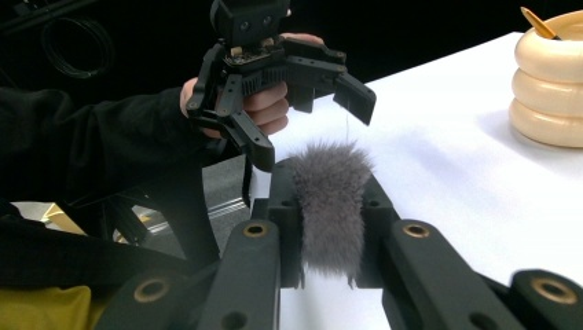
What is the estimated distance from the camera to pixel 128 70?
2.935ft

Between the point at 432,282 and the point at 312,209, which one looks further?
the point at 312,209

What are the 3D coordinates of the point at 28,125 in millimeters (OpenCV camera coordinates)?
(-306, -44, 345)

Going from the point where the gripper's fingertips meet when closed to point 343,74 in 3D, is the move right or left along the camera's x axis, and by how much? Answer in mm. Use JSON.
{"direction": "right", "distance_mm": 32}

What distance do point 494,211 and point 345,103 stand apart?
155 millimetres

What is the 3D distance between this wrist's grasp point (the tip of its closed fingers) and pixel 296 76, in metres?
0.16

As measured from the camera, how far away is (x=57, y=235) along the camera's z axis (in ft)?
1.04

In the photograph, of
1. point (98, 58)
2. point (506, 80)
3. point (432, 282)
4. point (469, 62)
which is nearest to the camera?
point (432, 282)

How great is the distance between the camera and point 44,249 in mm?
303

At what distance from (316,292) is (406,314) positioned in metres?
0.20

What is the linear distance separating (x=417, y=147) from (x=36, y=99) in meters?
0.46

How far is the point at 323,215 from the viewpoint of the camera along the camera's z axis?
79mm

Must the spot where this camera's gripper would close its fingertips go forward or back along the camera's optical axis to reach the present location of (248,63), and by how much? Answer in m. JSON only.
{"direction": "forward", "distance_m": 0.122}

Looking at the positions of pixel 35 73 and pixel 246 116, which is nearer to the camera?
pixel 246 116

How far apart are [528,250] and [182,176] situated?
1.363ft

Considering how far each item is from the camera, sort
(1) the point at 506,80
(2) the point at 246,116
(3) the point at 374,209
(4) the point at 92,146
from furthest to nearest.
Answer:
(1) the point at 506,80
(4) the point at 92,146
(2) the point at 246,116
(3) the point at 374,209

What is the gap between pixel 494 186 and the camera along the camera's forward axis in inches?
10.65

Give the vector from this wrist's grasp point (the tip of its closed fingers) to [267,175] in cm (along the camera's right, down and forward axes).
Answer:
(-4.0, 0.9, 28.9)

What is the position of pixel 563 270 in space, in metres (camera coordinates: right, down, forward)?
(0.181, 0.071, 0.198)

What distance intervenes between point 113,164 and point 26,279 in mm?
149

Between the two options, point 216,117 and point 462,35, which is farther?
point 462,35

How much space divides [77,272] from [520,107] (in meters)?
0.50

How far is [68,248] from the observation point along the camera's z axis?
1.058 ft

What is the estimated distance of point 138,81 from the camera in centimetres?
91.3

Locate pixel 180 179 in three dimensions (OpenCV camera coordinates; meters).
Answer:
(-0.167, 0.023, 0.454)

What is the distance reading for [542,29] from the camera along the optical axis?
271 millimetres

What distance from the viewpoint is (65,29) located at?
0.83 m
